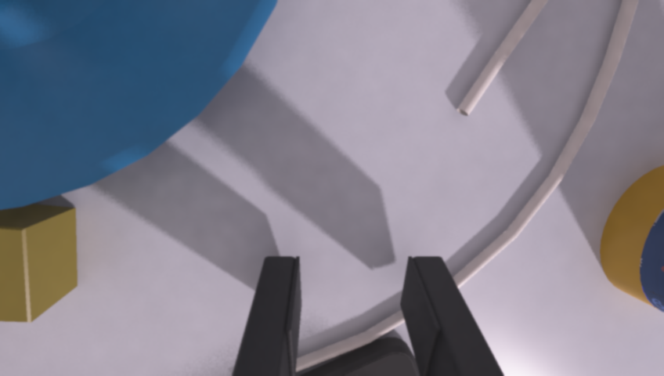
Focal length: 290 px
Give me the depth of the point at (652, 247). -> Maybe 0.108 metres.
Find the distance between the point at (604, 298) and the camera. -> That's 0.134 metres.
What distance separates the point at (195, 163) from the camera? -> 0.094 metres.
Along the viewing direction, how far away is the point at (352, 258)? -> Maybe 0.110 metres.
